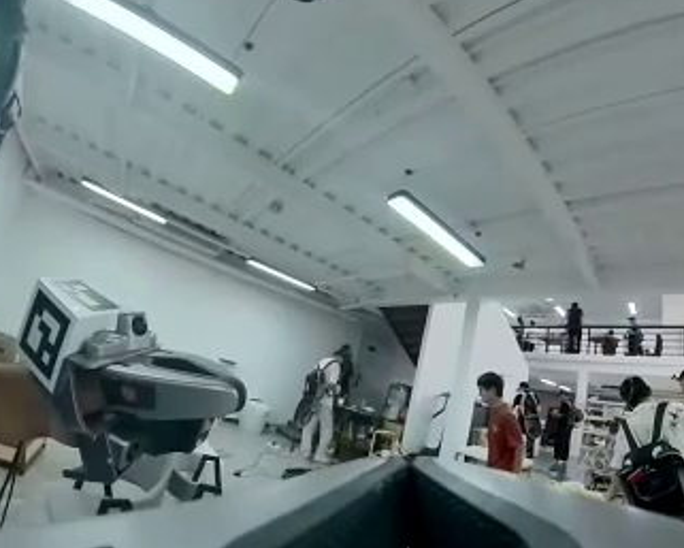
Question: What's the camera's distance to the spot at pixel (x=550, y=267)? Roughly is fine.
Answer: 3.0 meters

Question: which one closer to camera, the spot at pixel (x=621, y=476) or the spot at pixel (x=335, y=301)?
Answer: the spot at pixel (x=621, y=476)

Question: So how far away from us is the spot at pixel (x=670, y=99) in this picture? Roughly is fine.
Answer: 1.0 meters

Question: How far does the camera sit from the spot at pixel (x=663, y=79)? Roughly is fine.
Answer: 0.9 meters

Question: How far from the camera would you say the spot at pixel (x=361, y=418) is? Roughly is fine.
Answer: 4.4 meters

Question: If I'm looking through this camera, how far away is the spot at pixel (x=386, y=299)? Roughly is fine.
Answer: 4.9 meters

